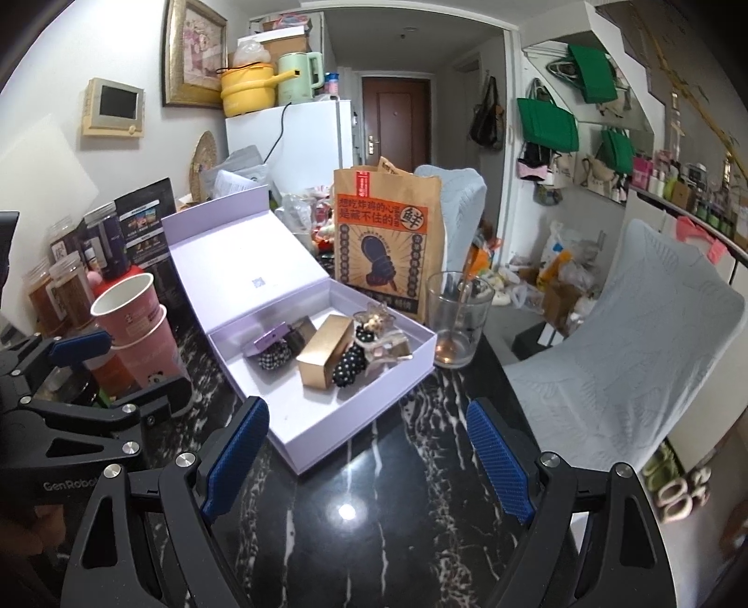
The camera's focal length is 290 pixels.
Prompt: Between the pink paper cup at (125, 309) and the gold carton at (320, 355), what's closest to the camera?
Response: The pink paper cup is the nearer one.

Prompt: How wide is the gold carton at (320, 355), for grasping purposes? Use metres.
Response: 0.044 m or so.

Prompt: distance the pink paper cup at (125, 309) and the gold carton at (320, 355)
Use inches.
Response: My estimate is 8.9 in.

